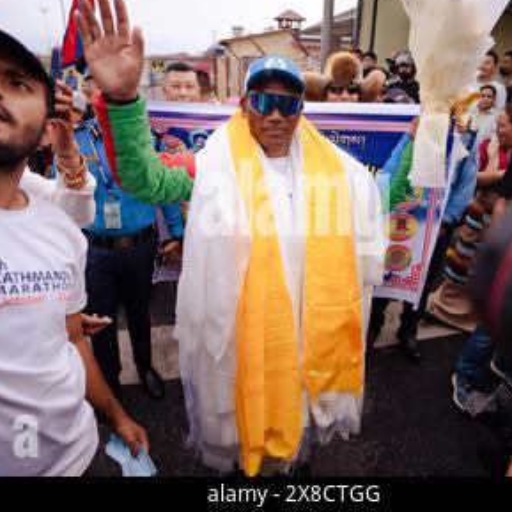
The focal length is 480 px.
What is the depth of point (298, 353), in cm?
146.5
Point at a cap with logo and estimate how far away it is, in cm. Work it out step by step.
Location: (275, 71)
Edges: (248, 69), (302, 75)
Size in the image = sqrt((302 - 248)^2 + (75 - 69)^2) = 54 px
Real size: about 16.1 cm
Depth = focal length * real size / size in the image = 480 * 16.1 / 54 = 143.1 cm
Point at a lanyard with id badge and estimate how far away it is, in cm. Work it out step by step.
Location: (108, 181)
Edges: (93, 124), (116, 229)
Size in the image = sqrt((116 - 93)^2 + (229 - 124)^2) = 107 px
Real size: about 41.5 cm
Depth = focal length * real size / size in the image = 480 * 41.5 / 107 = 186.2 cm
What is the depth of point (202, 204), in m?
1.397
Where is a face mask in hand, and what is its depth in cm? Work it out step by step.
Location: (128, 459)
Edges: (107, 443), (155, 475)
Size in the image = sqrt((155 - 107)^2 + (475 - 443)^2) = 58 px
Real size: about 15.5 cm
Depth = focal length * real size / size in the image = 480 * 15.5 / 58 = 128.3 cm
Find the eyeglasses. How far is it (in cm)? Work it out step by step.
Location: (275, 103)
Edges: (248, 100), (302, 107)
Size in the image = sqrt((302 - 248)^2 + (107 - 100)^2) = 54 px
Real size: about 16.3 cm
Depth = focal length * real size / size in the image = 480 * 16.3 / 54 = 144.9 cm
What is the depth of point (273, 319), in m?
1.418
